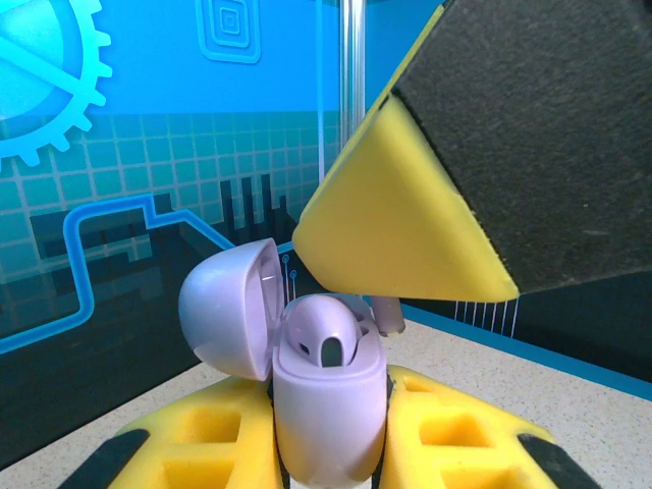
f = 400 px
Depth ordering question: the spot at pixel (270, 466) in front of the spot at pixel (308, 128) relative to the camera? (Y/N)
Y
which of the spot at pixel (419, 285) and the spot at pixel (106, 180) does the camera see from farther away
spot at pixel (106, 180)
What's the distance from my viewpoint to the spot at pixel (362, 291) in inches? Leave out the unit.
3.0
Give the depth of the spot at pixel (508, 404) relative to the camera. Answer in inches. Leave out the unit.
22.0
